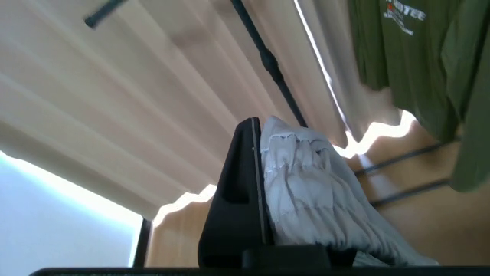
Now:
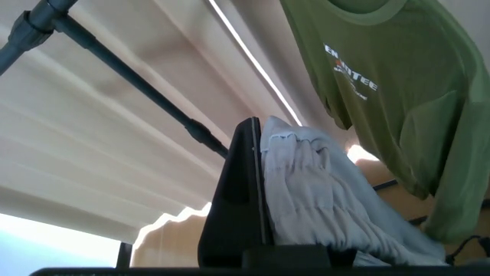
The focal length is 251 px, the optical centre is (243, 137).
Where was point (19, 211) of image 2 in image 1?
[59, 173]
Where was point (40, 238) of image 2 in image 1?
[74, 202]
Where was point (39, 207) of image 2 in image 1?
[76, 172]
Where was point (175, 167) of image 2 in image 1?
[212, 134]
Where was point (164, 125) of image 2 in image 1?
[214, 85]
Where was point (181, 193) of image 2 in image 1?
[210, 166]
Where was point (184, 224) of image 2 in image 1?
[206, 205]
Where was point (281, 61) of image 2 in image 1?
[327, 26]
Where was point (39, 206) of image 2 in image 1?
[76, 171]
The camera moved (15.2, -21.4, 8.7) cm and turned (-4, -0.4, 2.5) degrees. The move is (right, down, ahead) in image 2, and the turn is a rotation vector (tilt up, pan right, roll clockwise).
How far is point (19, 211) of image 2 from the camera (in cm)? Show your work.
Same point in image 1: (59, 173)
Lens distortion: small
Corrected for the turn = (59, 173) rotated by (4, 0.4, -2.5) degrees = (65, 163)
Shift in y = 163 − 211 = -48 px
Pixels from centre = 163 − 137 = 26 px
Depth = (focal length × move down − pixels from centre × move ahead) / shift = (251 × (-21.4) − 26 × 8.7) / (-48) = (-5371.4 − 226.2) / (-48) = -5597.6 / (-48) = 116.6 cm
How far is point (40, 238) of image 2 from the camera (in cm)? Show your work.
Same point in image 1: (74, 202)
Lens distortion: small
Corrected for the turn = (74, 202) rotated by (4, 0.4, -2.5) degrees = (82, 190)
Shift in y = 190 − 238 = -48 px
Pixels from centre = 190 − 137 = 53 px
Depth = (focal length × move down − pixels from centre × move ahead) / shift = (251 × (-21.4) − 53 × 8.7) / (-48) = (-5371.4 − 461.1) / (-48) = -5832.5 / (-48) = 121.5 cm
